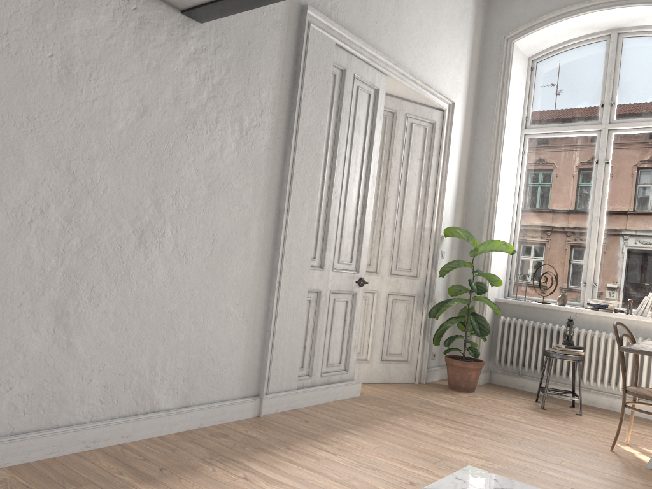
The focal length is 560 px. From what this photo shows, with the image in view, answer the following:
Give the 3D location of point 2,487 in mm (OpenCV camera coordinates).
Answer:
(-1394, 1025, 2431)

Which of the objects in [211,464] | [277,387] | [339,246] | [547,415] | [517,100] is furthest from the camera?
[517,100]

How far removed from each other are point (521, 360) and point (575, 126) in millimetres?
2593

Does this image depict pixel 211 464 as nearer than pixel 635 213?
Yes

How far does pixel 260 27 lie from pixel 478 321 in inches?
136

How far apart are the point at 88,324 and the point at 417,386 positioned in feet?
11.7

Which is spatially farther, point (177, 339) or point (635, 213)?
point (635, 213)

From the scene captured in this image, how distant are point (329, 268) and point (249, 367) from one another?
42.5 inches

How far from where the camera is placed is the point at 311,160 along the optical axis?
423 centimetres

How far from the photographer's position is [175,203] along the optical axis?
331cm

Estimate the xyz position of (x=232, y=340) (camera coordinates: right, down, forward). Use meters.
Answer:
(-0.62, 0.61, 3.74)

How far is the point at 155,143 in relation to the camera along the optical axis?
318 cm

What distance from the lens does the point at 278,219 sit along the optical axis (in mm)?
3997

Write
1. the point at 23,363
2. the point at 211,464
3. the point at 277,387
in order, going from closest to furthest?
the point at 23,363 → the point at 211,464 → the point at 277,387

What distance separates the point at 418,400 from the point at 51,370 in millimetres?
3181

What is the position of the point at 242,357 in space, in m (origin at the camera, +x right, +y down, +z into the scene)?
(-0.57, 0.73, 3.82)

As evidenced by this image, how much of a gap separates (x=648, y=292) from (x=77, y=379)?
17.2ft

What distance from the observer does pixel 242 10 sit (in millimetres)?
3110

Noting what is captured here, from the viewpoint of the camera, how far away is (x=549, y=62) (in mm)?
6417

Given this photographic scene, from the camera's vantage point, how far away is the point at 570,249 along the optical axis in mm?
6093

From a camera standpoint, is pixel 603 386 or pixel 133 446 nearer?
pixel 133 446

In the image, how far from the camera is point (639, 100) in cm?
581

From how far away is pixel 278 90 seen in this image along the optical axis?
391cm
